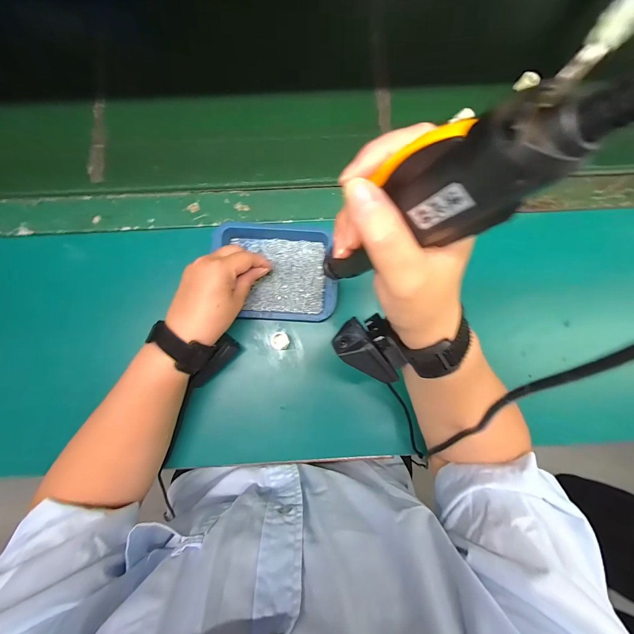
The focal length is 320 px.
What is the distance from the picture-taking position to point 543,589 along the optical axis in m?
0.201

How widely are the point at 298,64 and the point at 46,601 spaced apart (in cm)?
80.9

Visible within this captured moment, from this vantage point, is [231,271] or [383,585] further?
[231,271]

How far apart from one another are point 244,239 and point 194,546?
0.331 metres

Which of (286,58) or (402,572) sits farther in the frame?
(286,58)

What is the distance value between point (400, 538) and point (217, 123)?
638 mm

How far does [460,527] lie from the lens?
26.6cm

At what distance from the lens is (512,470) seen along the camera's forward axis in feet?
0.910

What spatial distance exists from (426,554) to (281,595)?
0.370 ft

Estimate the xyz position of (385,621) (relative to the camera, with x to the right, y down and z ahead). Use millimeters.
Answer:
(44, 198, 206)

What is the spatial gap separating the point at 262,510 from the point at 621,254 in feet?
1.766

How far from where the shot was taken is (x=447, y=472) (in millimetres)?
319

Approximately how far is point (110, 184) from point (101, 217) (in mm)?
58

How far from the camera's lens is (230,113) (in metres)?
0.564

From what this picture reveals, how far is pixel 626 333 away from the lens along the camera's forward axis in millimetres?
416

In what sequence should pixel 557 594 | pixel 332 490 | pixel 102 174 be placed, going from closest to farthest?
1. pixel 557 594
2. pixel 332 490
3. pixel 102 174

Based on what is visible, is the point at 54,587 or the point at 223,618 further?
the point at 54,587

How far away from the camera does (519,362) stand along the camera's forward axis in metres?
0.415

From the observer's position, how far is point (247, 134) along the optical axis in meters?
0.592

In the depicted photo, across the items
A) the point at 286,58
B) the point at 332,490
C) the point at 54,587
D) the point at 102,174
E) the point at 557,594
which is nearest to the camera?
the point at 557,594

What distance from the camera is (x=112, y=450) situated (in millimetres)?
318

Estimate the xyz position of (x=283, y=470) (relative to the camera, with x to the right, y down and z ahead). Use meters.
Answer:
(-0.040, 0.182, 0.376)

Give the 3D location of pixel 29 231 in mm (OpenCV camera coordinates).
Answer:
(-374, -111, 414)
